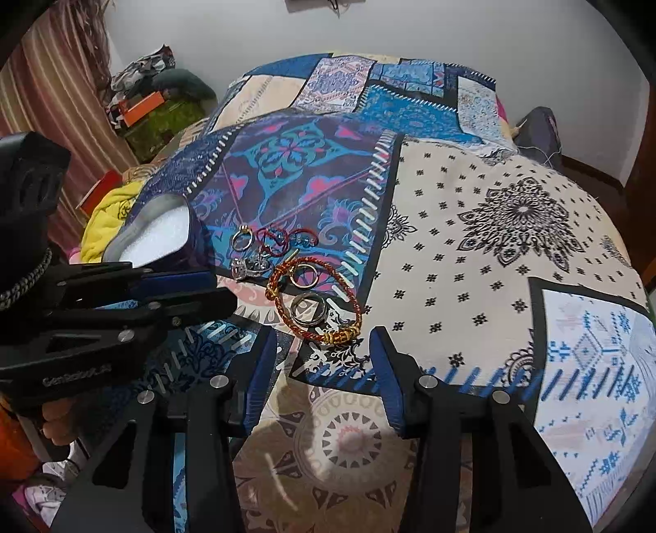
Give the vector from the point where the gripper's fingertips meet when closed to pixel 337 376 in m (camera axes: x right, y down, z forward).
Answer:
(0.008, 0.019, -0.004)

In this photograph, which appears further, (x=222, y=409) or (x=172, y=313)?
(x=172, y=313)

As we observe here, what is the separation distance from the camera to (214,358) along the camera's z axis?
140mm

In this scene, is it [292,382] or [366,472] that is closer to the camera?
[366,472]

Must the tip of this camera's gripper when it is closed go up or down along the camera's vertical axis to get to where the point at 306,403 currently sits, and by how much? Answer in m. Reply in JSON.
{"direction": "down", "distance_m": 0.034}

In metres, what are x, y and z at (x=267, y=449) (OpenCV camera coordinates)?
(-0.026, 0.091, 0.104)

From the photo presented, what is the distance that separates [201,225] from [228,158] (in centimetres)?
10.0

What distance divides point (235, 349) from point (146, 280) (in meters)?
0.069

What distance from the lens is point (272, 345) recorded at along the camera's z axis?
4.07 inches

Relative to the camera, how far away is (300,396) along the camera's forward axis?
0.126 metres

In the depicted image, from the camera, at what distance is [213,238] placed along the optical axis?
0.685 feet

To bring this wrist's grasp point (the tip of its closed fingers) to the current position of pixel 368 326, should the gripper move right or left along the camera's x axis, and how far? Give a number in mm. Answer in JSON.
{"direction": "right", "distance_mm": 27}

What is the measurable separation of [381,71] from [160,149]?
148.8 centimetres

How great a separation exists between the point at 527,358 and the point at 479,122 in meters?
0.586

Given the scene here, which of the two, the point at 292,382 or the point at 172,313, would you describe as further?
the point at 292,382

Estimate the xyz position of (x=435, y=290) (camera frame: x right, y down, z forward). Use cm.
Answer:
(6.5, 1.1, 13.3)

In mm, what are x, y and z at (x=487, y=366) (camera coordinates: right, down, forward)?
(67, 38, 80)

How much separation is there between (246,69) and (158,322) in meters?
1.710

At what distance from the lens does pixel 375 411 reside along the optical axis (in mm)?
102

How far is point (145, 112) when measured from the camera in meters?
1.049

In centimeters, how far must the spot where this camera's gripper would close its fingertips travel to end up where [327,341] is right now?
1.3

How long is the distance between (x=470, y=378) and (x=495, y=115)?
2.164ft

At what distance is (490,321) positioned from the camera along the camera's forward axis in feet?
0.302

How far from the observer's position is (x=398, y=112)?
1.481ft

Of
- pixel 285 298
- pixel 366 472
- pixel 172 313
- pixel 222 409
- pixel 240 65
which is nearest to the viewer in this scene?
pixel 222 409

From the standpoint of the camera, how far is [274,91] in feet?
1.758

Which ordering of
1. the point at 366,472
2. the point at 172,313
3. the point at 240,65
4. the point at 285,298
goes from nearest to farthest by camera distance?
the point at 366,472 < the point at 172,313 < the point at 285,298 < the point at 240,65
